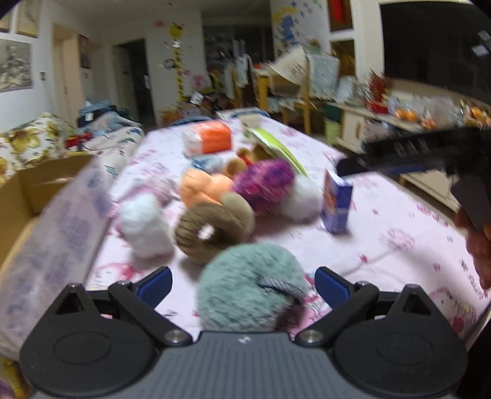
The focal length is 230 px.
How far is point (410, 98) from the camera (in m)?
1.11
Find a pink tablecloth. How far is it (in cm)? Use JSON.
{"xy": [383, 221], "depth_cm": 27.1}
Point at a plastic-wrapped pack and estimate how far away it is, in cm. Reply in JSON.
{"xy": [58, 239], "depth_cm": 17.0}
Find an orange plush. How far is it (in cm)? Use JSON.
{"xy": [202, 187], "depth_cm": 28.7}
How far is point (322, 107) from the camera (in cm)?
181.7
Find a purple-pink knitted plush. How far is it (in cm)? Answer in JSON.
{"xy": [263, 181], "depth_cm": 25.5}
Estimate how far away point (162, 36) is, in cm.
278.8
